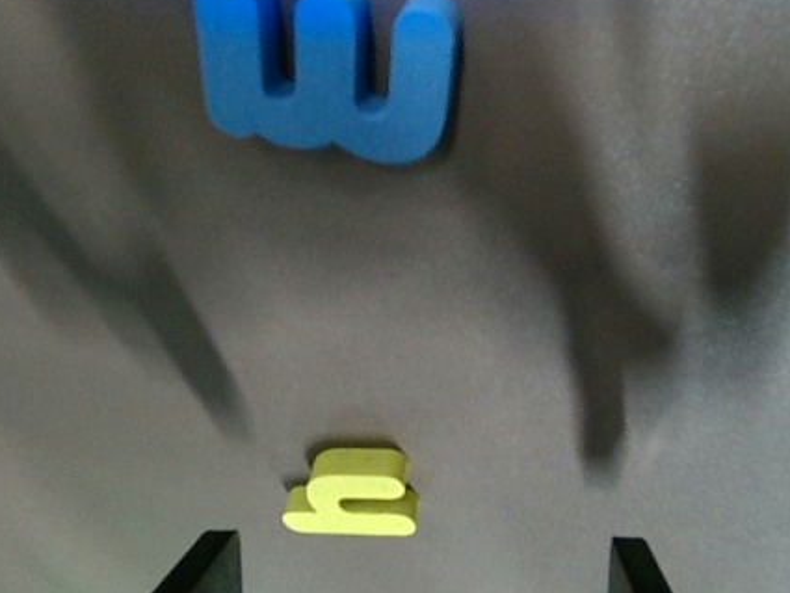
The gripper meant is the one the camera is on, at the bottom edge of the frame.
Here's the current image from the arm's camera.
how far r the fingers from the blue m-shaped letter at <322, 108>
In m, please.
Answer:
about 0.109 meters
